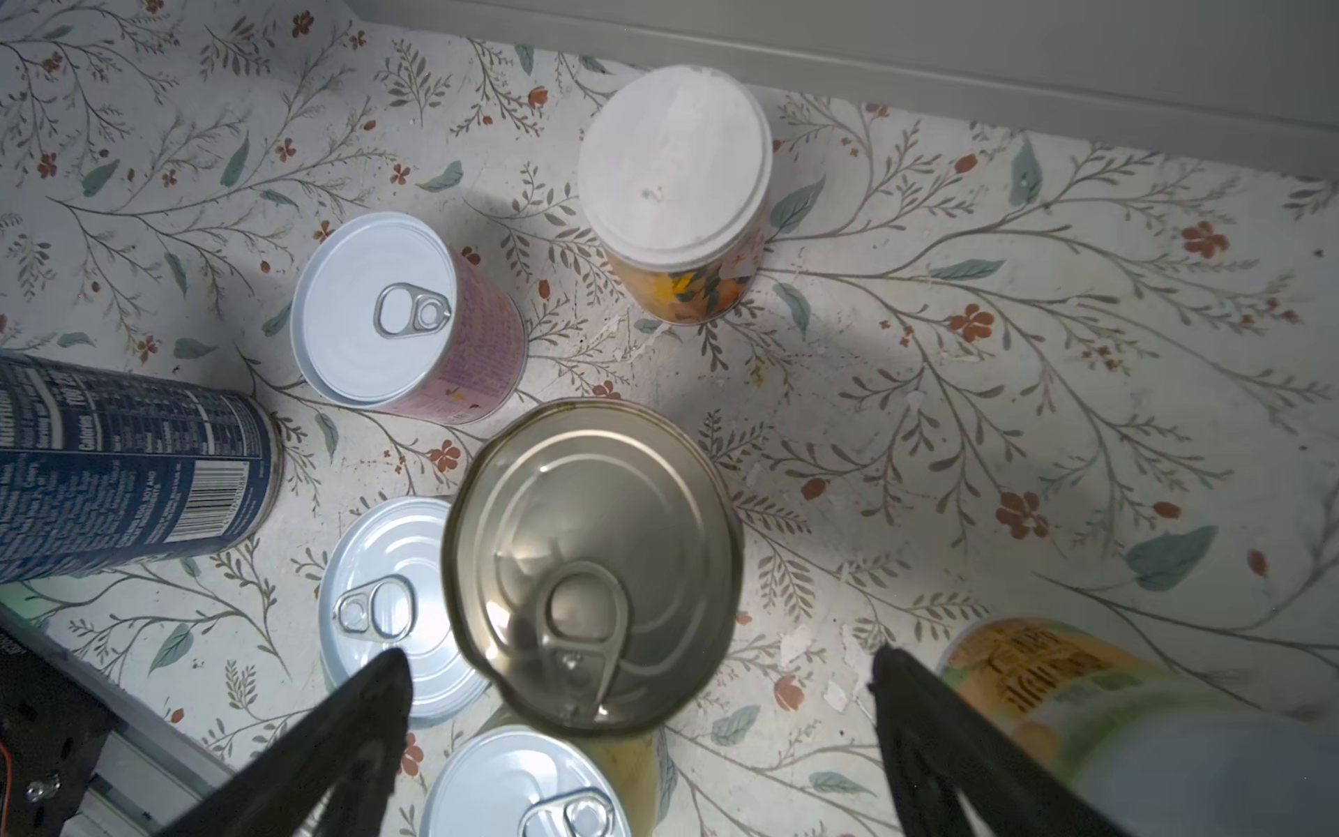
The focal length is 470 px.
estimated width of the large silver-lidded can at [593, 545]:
0.071 m
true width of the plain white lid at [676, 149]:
0.063 m
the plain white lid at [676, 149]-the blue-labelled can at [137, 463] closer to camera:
the plain white lid
